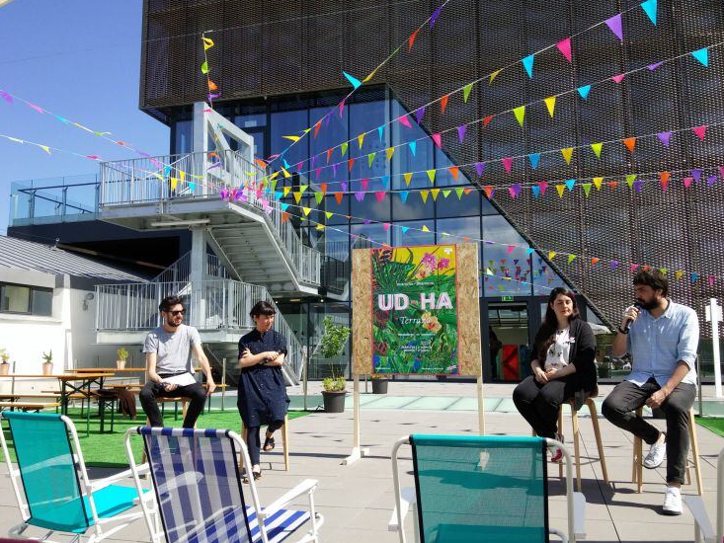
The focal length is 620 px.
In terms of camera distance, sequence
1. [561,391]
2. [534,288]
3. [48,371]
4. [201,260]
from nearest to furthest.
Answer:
[561,391]
[48,371]
[201,260]
[534,288]

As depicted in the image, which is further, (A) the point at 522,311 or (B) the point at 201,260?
(A) the point at 522,311

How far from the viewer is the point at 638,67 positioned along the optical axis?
18.1m

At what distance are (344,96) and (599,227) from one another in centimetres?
914

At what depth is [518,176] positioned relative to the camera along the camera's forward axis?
18.6 m

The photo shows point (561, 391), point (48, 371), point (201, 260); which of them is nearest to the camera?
point (561, 391)

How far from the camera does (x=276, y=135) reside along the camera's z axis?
21315mm

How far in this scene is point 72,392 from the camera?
8982mm

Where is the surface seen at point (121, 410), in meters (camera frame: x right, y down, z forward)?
(-4.41, 2.55, 11.33)

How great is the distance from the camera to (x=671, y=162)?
57.5ft

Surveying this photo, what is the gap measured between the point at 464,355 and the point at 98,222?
18.6m

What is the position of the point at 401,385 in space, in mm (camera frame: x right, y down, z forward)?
(1164, 3361, 18176)

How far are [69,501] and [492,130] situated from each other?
17.8 m

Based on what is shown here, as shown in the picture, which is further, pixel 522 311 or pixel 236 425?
pixel 522 311

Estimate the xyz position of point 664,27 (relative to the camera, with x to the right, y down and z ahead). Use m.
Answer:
(8.78, -7.10, 17.95)

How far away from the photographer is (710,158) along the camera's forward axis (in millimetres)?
17283

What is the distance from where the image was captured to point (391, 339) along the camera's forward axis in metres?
6.45

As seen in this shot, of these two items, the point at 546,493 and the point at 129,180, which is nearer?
the point at 546,493

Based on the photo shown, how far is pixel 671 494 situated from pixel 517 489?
2739 millimetres

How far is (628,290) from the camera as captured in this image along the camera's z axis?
57.6 ft

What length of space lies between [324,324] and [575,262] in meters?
8.00

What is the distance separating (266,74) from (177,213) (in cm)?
813

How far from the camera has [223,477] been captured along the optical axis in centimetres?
254
